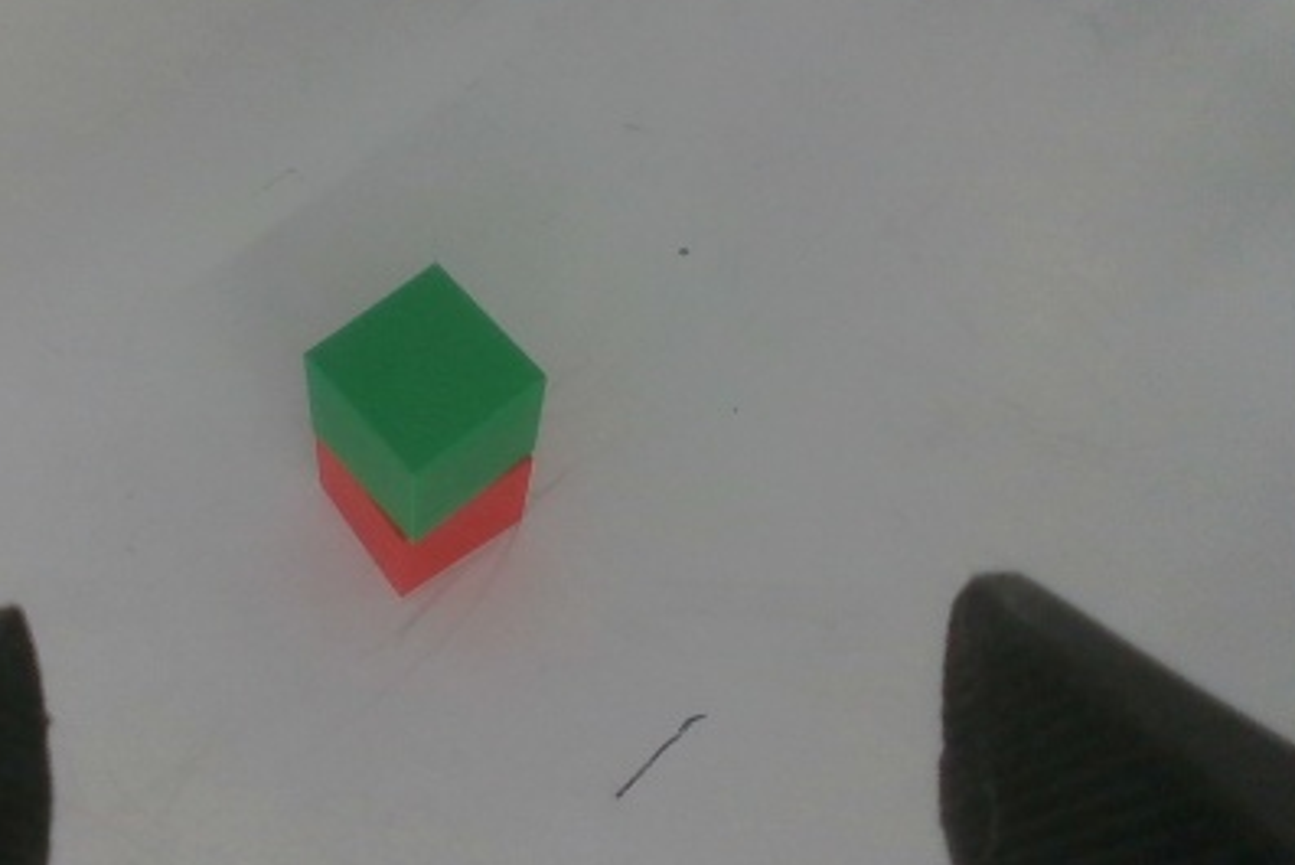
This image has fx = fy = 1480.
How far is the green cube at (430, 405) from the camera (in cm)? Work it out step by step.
True size ≈ 6.5 cm
Edges: (360, 314), (491, 484)
Size in pixels = √((491 - 360)² + (484 - 314)²) = 215 px
Distance = focal length × true size / size in pixels = 1480 × 6.5 / 215 = 44.7 cm
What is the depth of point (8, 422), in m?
0.536
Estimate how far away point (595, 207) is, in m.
0.589
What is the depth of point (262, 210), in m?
0.595
